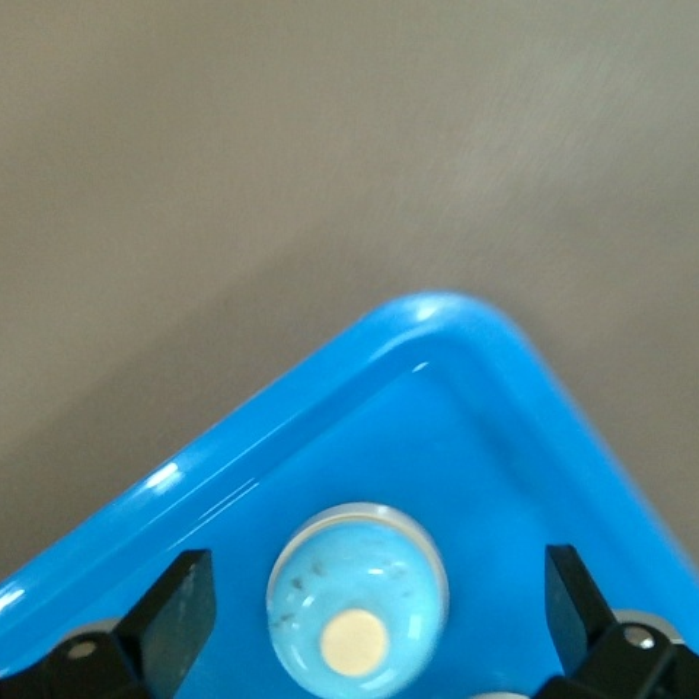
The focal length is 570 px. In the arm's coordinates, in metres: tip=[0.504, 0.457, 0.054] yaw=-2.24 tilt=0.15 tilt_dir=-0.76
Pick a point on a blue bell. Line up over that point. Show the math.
Blue bell: pixel (358, 597)
Going straight down, the gripper lands at: (383, 528)
Error right in the image ≈ -0.008 m
Error up in the image ≈ -0.019 m
Image right, in the arm's axes = (cos(yaw), sin(yaw)) = (cos(-2.24), sin(-2.24)) = (-0.620, -0.784)
Image up, in the arm's axes = (-sin(yaw), cos(yaw)) = (0.784, -0.620)
Move = error right × image right + error up × image up = -0.008 × (-0.620, -0.784) + (-0.019) × (0.784, -0.620) = (-0.010, 0.018) m
New position = tip + move = (0.504, 0.457) + (-0.010, 0.018) = (0.494, 0.475) m
Length of the move = √((-0.010)² + 0.018²) = 0.021 m
Lined up before moving (within 0.02 m)? 0.021 ≥ 0.02, so no
